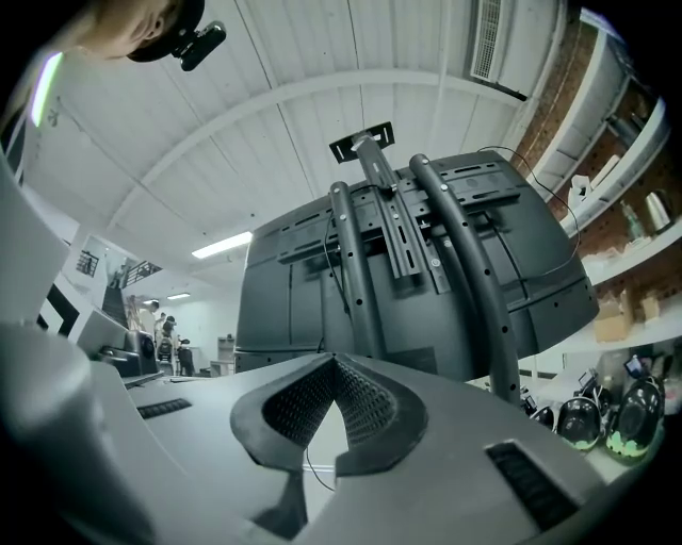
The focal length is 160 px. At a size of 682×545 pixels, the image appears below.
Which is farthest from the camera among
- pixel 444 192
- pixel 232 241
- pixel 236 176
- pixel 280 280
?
pixel 232 241

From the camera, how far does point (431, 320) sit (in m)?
0.281

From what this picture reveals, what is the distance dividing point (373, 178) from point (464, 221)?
0.865ft

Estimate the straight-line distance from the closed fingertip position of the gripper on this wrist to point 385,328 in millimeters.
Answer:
233

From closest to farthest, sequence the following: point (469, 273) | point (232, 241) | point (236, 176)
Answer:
point (469, 273)
point (236, 176)
point (232, 241)

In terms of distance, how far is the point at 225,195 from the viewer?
68.53 inches

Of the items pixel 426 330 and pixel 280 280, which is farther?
pixel 280 280

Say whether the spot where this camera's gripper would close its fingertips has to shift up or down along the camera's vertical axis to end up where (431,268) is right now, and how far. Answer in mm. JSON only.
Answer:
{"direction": "up", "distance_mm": 63}

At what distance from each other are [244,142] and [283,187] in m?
0.724

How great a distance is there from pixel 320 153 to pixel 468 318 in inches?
74.92

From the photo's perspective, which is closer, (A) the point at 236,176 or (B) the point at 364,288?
(B) the point at 364,288

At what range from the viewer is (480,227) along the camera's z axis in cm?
32.2

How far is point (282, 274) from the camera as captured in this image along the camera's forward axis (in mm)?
530

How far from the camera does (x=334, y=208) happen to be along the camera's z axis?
359 mm

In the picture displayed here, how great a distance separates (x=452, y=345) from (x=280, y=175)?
2.119 metres

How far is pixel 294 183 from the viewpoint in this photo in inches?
71.45

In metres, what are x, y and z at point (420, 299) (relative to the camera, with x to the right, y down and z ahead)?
(0.165, 0.051, 0.303)

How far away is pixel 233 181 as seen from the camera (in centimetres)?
159.8

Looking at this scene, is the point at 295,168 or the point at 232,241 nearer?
the point at 295,168

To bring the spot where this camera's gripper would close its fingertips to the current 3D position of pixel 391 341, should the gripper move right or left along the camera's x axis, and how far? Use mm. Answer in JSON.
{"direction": "right", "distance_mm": 112}

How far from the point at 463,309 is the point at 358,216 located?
30.4cm

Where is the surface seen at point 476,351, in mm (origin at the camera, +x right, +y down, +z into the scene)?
(253, 141, 225)

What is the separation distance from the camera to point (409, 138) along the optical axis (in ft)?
4.497

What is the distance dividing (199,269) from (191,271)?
312 millimetres

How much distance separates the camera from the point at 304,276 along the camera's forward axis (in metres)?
0.485

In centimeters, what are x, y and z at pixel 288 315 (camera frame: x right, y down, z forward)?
(-14.5, 12.0, 45.5)

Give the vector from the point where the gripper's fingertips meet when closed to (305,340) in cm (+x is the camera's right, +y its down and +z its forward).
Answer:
(-7.7, 11.7, 29.1)
